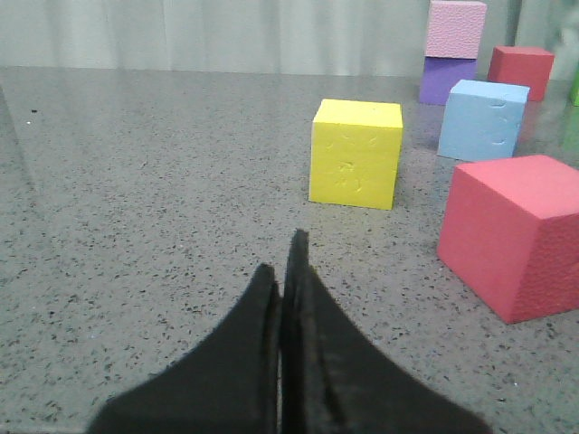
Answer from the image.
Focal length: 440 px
With one ping from a sonar on the camera, would it pick up the echo off the yellow cube seen at (356, 135) after the one off the red cube seen at (516, 65)?
=> no
If the red cube seen at (516, 65) is ranked as more distant from the camera than the yellow cube seen at (356, 135), is that ranking correct or wrong?
=> correct
From the camera's perspective, is 'to the right of the yellow cube seen at (356, 135)' a wrong description of where the red cube seen at (516, 65) is?
=> no
Viewed upside down, would the yellow cube seen at (356, 135) look higher in the photo than the red cube seen at (516, 65)?
=> yes
To slide the pink cube seen at (509, 234) away from the centre of the photo, which side of it should you push on, right or left?
=> left
Should a gripper that must stay clear of the yellow cube seen at (356, 135) avoid moving right from the pink cube seen at (509, 234), as seen by the camera?
=> no
